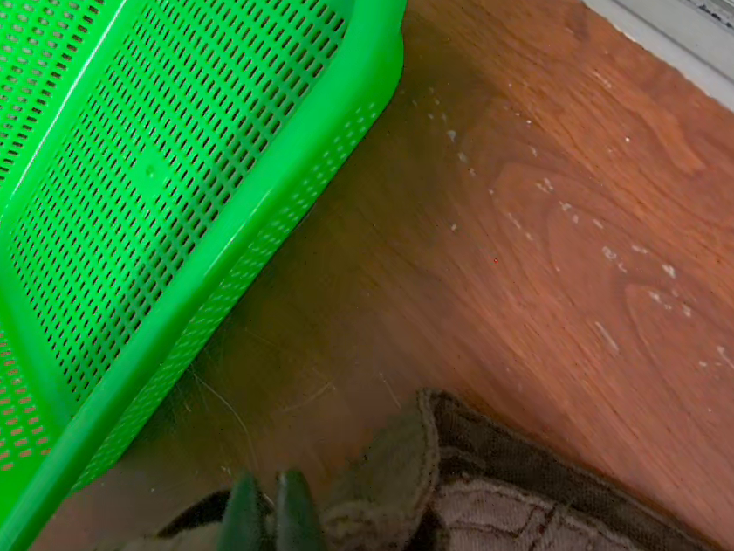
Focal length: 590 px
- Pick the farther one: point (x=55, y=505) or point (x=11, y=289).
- Point (x=11, y=289)
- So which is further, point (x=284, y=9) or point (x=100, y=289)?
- Point (x=100, y=289)
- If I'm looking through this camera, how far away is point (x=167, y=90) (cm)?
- 33.4 cm
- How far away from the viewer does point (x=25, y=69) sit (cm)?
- 34.7 cm
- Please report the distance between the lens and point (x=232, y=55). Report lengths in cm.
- 31.4 cm
